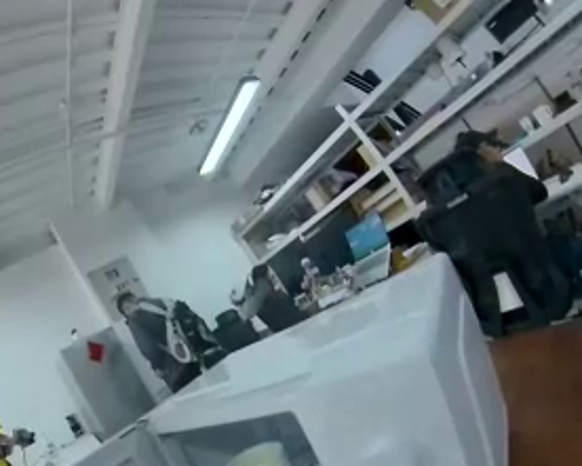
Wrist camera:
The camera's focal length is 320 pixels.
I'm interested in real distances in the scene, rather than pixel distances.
As the crow flies, pixel (393,260) to pixel (43,279) is 3.1 meters.
As for pixel (327,150) and pixel (254,167), the farther away is pixel (254,167).
Pixel (140,294) lies at a distance from pixel (254,167) of about 2.3 meters.
Pixel (294,262) lies at roughly 3.7 meters from the camera.
Pixel (140,294) is at a depth of 2.8 meters.
The camera sees pixel (123,68) at a depth of 2.0 meters.
The z-distance from the camera to pixel (43,279) is 2.5 meters.
